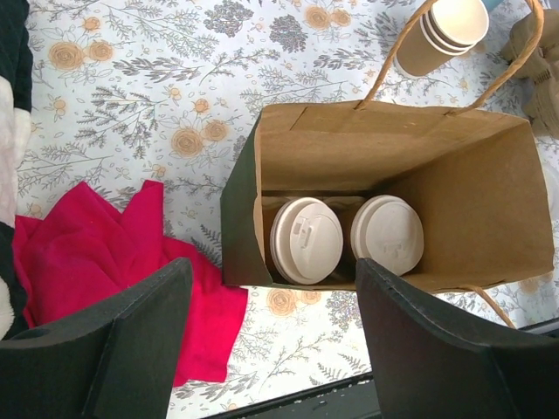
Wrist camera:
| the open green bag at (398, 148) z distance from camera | 33.6 cm |
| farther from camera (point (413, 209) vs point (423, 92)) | point (423, 92) |
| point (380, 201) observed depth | 40.0 cm |
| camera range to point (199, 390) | 43.4 cm |
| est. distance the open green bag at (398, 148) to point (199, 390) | 34.7 cm |
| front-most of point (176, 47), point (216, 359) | point (216, 359) |
